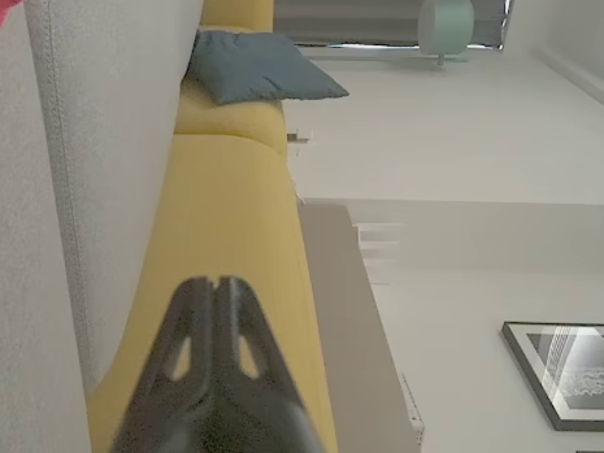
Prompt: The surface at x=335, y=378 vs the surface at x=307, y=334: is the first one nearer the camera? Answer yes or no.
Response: No.

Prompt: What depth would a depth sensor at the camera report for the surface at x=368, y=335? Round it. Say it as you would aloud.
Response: One hundred fifty-six centimetres.

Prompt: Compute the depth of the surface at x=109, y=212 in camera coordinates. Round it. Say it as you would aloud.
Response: Seventy-three centimetres.

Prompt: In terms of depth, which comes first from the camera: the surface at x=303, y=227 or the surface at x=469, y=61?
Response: The surface at x=303, y=227.

